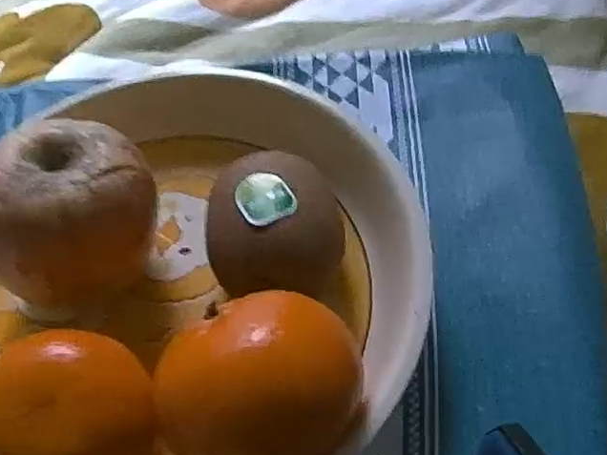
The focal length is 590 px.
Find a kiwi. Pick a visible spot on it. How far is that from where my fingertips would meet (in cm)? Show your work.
Where the fingertips would meet: at (231, 424), depth ~ 12.9 cm
Kiwi: at (259, 246), depth ~ 18.9 cm
Ahead = object depth - fingertip depth = 18.9 - 12.9 = 6.0 cm
Right of the fingertips ~ 0.9 cm
Down from the fingertips ~ -4.2 cm
Straight-line distance = sqrt(ahead**2 + right**2 + down**2) = sqrt(6.0**2 + 0.9**2 + (-4.2)**2) = 7.4 cm
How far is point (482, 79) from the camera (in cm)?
25.8
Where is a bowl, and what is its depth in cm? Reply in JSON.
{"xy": [263, 113], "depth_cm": 24.5}
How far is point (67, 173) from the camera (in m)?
0.188
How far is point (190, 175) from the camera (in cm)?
25.6
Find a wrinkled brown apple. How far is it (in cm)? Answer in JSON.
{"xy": [62, 195], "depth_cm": 18.2}
